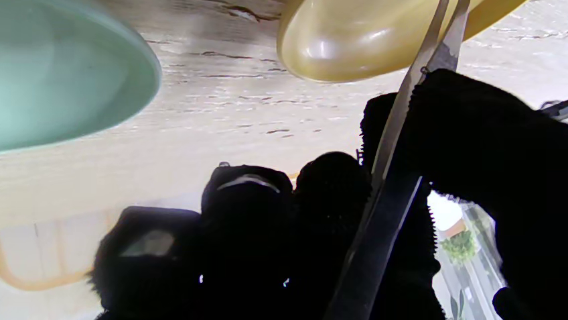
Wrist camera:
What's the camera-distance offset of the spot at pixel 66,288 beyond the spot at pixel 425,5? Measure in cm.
28.4 centimeters.

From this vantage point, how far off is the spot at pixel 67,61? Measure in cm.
12.1 centimeters.

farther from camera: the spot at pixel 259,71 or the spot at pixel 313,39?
The spot at pixel 259,71.

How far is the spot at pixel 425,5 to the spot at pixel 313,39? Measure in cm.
5.1 centimeters.

